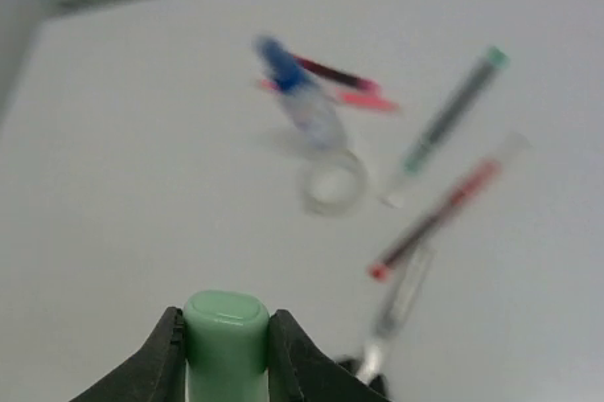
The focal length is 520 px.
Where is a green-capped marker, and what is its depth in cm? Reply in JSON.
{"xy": [225, 323], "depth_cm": 12.9}
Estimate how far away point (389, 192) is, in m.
0.390
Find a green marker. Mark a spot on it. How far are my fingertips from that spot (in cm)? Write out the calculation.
Where the fingertips would meet: pixel (229, 323), depth ≈ 14.9 cm
Green marker: pixel (496, 58), depth ≈ 38.5 cm
Forward = object depth - fingertip depth = 38.5 - 14.9 = 23.6 cm
Right of the fingertips ≈ 19.6 cm
Down from the fingertips ≈ -16.0 cm
Distance = √(forward² + right² + down²) = √(23.6² + 19.6² + (-16.0)²) = 34.6 cm
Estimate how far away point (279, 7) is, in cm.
52.0
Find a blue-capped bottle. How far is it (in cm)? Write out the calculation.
Position in the image: (307, 106)
Edges: (282, 105), (316, 83)
Size in pixels = √((316 - 282)² + (105 - 83)²) = 40 px
True size ≈ 2.8 cm
Distance from the camera = focal length · true size / size in pixels = 520 · 2.8 / 40 = 36.4 cm
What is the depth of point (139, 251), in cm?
49.2
